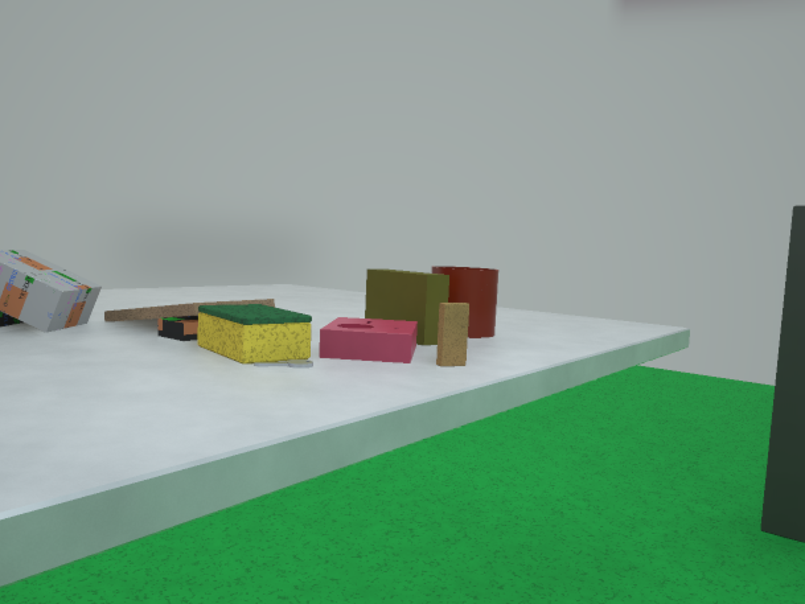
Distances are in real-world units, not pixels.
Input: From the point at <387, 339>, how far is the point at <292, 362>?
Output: Approximately 9 cm
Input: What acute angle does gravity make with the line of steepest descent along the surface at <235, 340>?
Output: Approximately 0°
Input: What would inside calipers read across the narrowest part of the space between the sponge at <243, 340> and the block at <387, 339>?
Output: Approximately 1 cm
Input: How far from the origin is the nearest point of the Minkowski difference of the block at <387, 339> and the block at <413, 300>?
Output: Approximately 1 cm
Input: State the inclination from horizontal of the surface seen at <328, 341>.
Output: Approximately 90°
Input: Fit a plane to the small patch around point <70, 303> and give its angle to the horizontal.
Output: Approximately 68°
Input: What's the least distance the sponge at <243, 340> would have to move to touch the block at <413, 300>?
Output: Approximately 15 cm
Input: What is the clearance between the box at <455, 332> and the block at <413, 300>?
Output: Approximately 10 cm
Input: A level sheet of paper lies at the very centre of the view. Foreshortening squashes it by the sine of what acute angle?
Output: Approximately 5°
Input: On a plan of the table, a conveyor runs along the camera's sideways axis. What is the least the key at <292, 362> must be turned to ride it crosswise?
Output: Approximately 61°
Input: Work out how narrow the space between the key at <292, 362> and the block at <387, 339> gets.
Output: Approximately 3 cm
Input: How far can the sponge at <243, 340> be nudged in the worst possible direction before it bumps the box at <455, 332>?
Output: Approximately 11 cm
